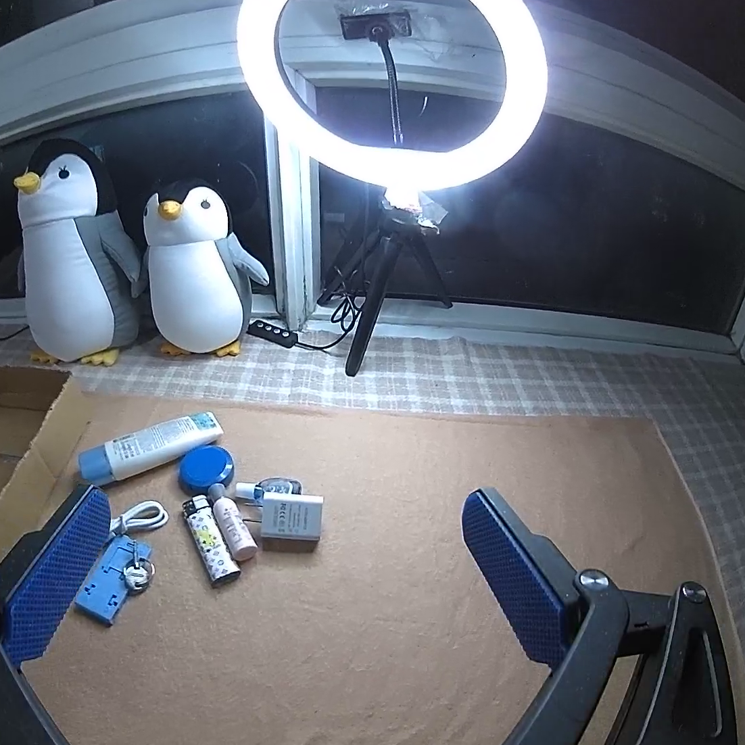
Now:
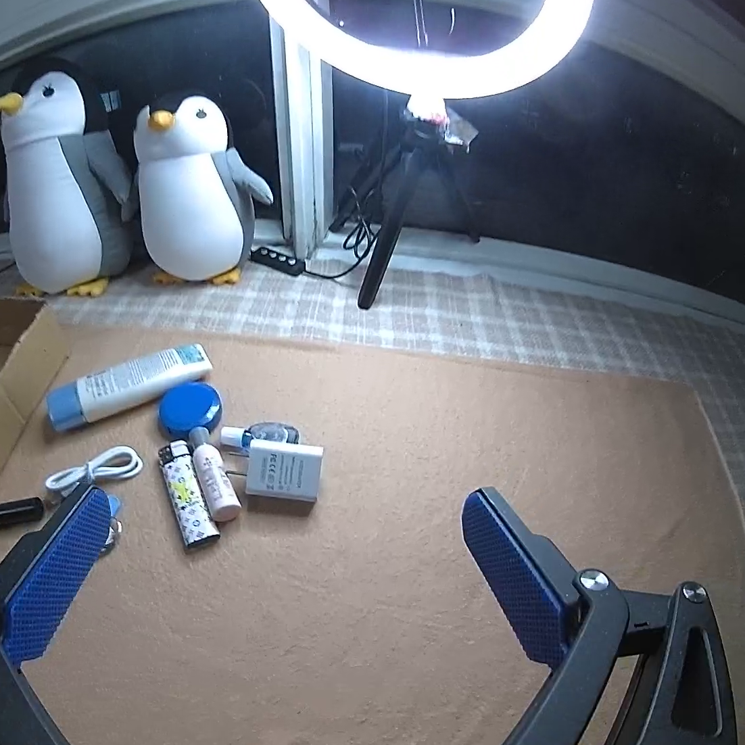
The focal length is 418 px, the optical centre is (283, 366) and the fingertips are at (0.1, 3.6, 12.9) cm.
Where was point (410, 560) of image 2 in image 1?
[400, 583]
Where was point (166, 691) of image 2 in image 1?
[201, 702]
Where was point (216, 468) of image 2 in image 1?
[234, 517]
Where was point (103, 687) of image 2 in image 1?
[145, 703]
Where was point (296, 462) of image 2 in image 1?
[302, 509]
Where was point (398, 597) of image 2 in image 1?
[393, 613]
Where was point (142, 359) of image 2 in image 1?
[162, 426]
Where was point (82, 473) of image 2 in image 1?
[116, 525]
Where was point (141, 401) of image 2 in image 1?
[163, 462]
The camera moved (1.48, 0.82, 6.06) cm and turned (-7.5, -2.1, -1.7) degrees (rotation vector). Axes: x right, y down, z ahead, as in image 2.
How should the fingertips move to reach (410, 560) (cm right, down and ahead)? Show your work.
Same point in image 1: (400, 583)
Lens distortion: too large to triangulate
Depth: about 23.6 cm
Right of the camera: about 8.0 cm
Down from the camera: about 12.3 cm
From the fingertips = (right, down, depth) - fingertips = (8.0, 12.3, 23.6) - (0.1, 3.6, 12.9) = (7.9, 8.7, 10.7) cm
Would closing now pinch that exact spot? no
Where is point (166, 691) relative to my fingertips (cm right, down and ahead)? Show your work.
Same point in image 1: (201, 702)
Lens distortion: too large to triangulate
Depth: about 18.2 cm
Right of the camera: about -6.9 cm
Down from the camera: about 19.0 cm
From the fingertips = (right, down, depth) - fingertips = (-6.9, 19.0, 18.2) - (0.1, 3.6, 12.9) = (-7.0, 15.4, 5.3) cm
Would closing now pinch that exact spot? no
